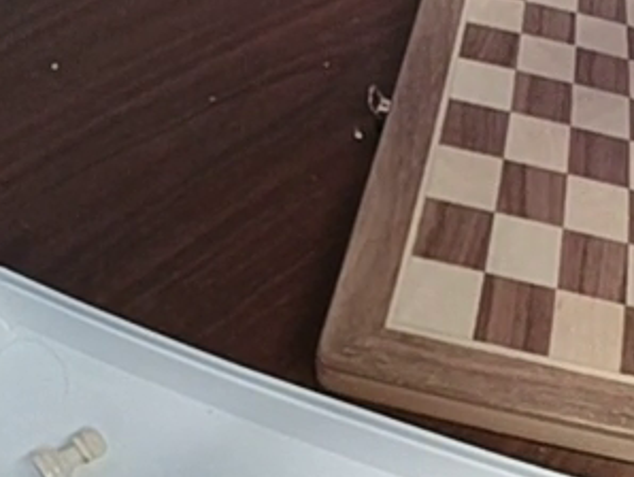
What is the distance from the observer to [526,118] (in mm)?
324

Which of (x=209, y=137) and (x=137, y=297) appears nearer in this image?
(x=137, y=297)

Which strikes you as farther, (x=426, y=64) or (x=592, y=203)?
(x=426, y=64)

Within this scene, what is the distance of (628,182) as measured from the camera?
0.993 feet

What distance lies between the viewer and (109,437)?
262 mm

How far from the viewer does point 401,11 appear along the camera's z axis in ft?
1.330

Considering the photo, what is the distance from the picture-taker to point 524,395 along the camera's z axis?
24.8cm

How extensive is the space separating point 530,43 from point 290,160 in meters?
0.141

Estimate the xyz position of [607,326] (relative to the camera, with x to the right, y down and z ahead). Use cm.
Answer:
(11.3, 3.4, 26.3)

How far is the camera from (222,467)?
256 millimetres

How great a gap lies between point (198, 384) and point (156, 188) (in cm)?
11.1

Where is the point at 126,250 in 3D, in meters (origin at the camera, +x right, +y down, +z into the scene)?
(-0.085, 0.005, 0.314)

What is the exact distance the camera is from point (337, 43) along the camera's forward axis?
1.276 ft

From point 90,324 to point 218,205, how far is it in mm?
94

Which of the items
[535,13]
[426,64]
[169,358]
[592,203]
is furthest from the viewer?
[535,13]

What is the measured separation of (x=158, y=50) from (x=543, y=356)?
0.265 metres

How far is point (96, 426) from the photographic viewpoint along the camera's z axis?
0.264 meters

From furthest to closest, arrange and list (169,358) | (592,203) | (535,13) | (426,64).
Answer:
1. (535,13)
2. (426,64)
3. (592,203)
4. (169,358)

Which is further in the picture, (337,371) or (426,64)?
(426,64)

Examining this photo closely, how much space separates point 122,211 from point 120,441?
112 millimetres

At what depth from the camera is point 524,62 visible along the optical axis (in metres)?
0.346

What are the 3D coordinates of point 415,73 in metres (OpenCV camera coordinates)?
(0.048, -0.080, 0.341)

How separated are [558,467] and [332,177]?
16.5 cm
